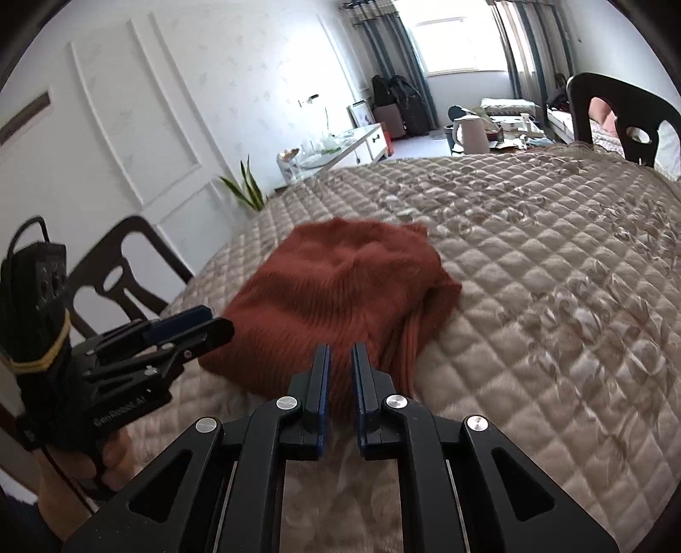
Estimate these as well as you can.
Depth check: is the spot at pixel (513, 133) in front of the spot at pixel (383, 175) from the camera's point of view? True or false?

false

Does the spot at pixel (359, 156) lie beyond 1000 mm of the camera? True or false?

true

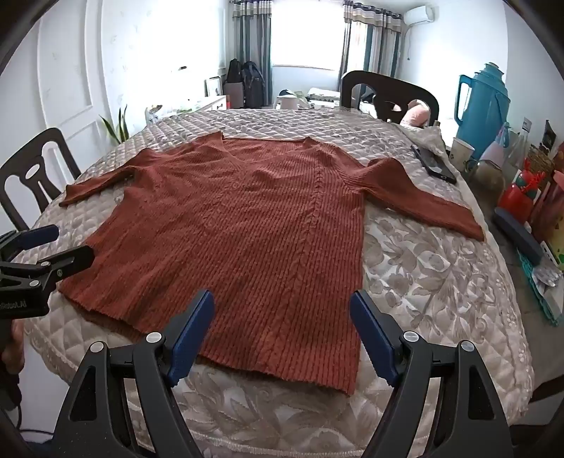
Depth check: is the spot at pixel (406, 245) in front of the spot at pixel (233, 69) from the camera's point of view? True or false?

true

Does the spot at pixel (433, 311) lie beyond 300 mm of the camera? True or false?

false

